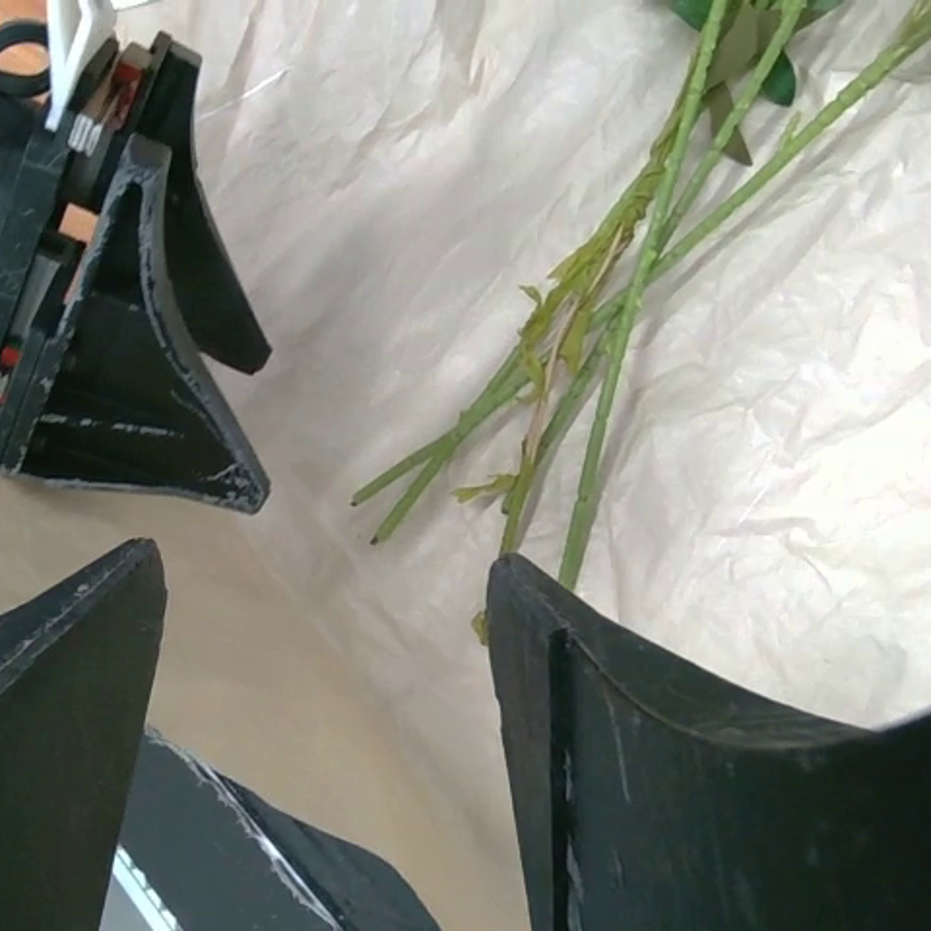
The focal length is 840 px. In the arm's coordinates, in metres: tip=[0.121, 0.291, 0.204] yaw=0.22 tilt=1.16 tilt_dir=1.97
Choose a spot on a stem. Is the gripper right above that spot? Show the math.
Stem: at (582, 518)
Where the gripper would land: (526, 617)
Gap right in the picture ≈ 0.023 m
Gap up in the picture ≈ 0.036 m
Picture right, in the arm's axes = (cos(yaw), sin(yaw)) = (cos(0.22), sin(0.22)) = (0.976, 0.218)
Picture up, in the arm's axes = (-sin(yaw), cos(yaw)) = (-0.218, 0.976)
Move = gap right · picture right + gap up · picture up = 0.023 · (0.976, 0.218) + 0.036 · (-0.218, 0.976) = (0.015, 0.040) m
New position = tip + move = (0.121, 0.291) + (0.015, 0.040) = (0.136, 0.331) m
Distance to move = √(0.015² + 0.040²) = 0.043 m
Lined up (within 0.02 m)? 0.043 ≥ 0.02, so no
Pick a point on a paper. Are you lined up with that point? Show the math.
Paper: at (891, 528)
Where the gripper would land: (526, 617)
Gap right in the picture ≈ 0.124 m
Gap up in the picture ≈ 0.026 m
Picture right, in the arm's axes = (cos(yaw), sin(yaw)) = (cos(0.22), sin(0.22)) = (0.976, 0.218)
Picture up, in the arm's axes = (-sin(yaw), cos(yaw)) = (-0.218, 0.976)
Move = gap right · picture right + gap up · picture up = 0.124 · (0.976, 0.218) + 0.026 · (-0.218, 0.976) = (0.115, 0.052) m
New position = tip + move = (0.121, 0.291) + (0.115, 0.052) = (0.236, 0.343) m
Distance to move = √(0.115² + 0.052²) = 0.126 m
Lined up (within 0.02 m)? 0.126 ≥ 0.02, so no
